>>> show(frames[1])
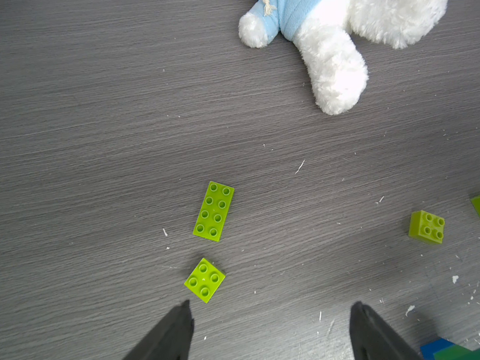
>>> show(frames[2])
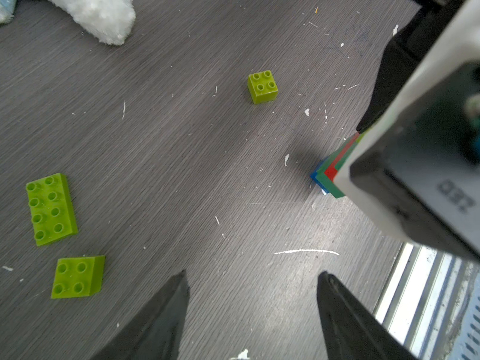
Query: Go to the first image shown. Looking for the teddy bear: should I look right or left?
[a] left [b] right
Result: [b]
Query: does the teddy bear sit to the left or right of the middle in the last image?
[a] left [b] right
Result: [a]
